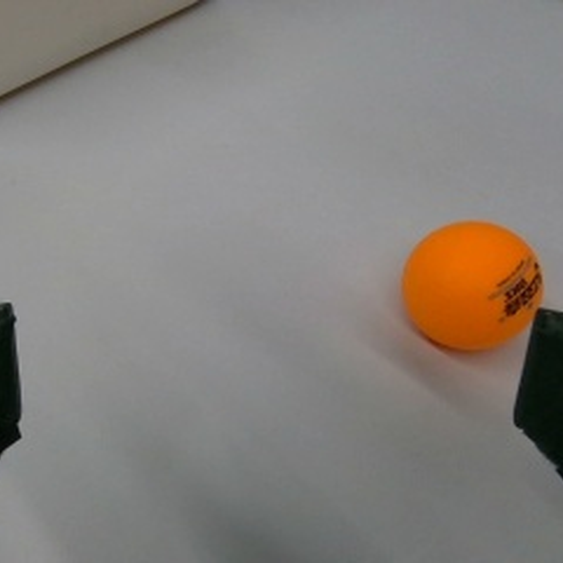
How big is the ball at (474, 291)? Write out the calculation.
Physical size: about 3.8 cm
Edges: (443, 229), (501, 344)
Size in pixels = sqrt((501 - 443)^2 + (344 - 229)^2) = 129 px
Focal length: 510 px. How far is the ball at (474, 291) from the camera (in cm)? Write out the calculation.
Depth = focal length * physical size / size in pixels = 510 * 3.8 / 129 = 15.0 cm
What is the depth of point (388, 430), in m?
0.150
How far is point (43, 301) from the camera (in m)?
0.197
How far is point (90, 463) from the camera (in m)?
0.153
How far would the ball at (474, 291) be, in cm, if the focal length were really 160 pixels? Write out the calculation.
Depth = focal length * physical size / size in pixels = 160 * 3.8 / 129 = 4.7 cm
